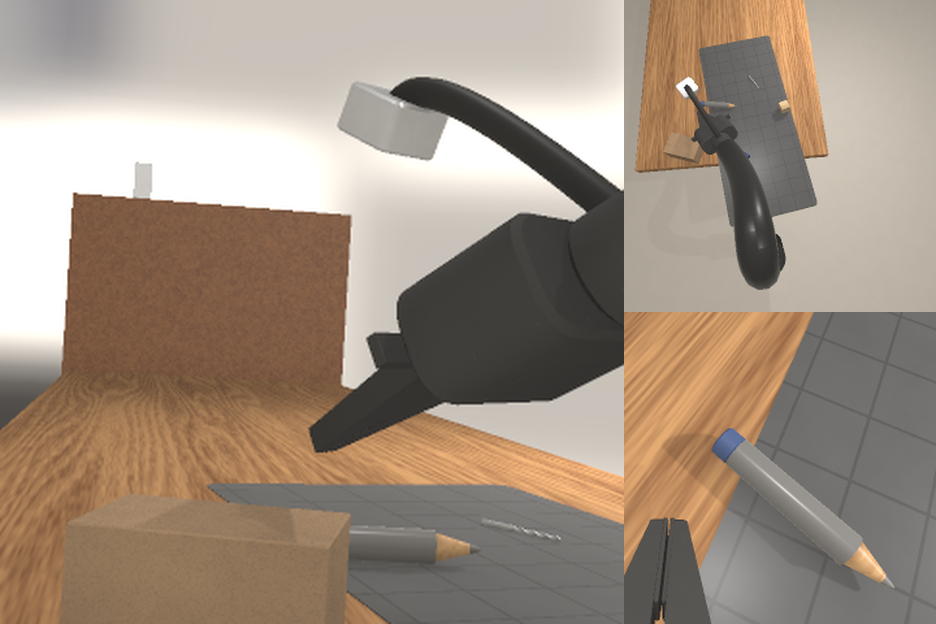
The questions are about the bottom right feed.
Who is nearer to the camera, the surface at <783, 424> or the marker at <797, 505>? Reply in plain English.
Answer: I'd say the marker at <797, 505>.
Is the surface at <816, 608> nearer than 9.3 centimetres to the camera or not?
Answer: No
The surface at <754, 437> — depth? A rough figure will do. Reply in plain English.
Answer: It's about 23 centimetres away.
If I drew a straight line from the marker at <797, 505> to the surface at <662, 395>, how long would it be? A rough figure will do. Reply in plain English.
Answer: Close to 11 centimetres.
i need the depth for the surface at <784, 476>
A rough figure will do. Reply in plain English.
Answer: About 21 centimetres.
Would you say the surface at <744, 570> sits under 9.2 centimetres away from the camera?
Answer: No
